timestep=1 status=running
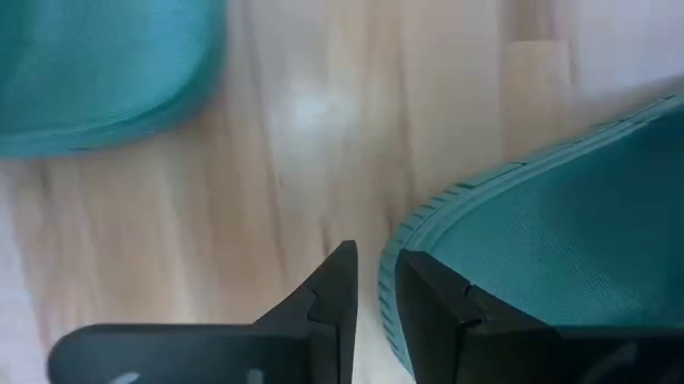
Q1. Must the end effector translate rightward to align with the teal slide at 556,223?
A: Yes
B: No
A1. A

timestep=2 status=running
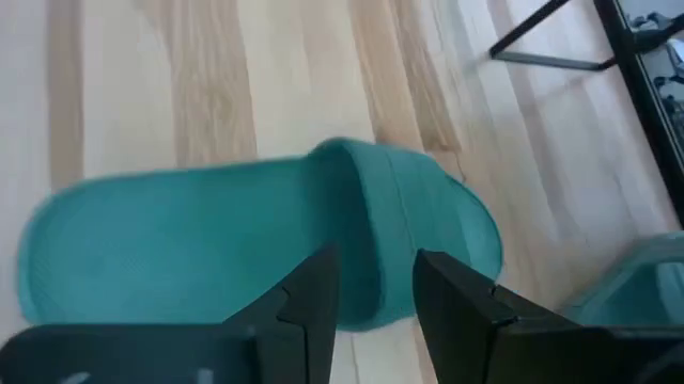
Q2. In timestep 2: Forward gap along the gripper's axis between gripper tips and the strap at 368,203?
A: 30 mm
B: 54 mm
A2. B

